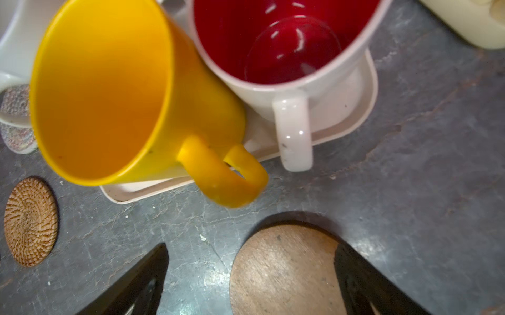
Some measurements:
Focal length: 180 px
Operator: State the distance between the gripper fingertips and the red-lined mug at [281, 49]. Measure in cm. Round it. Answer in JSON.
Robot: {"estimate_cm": 14}
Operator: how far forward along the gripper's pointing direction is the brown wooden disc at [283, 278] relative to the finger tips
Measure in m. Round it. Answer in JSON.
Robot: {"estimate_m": 0.02}
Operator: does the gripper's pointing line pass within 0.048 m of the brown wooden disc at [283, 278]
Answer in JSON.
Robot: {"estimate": false}
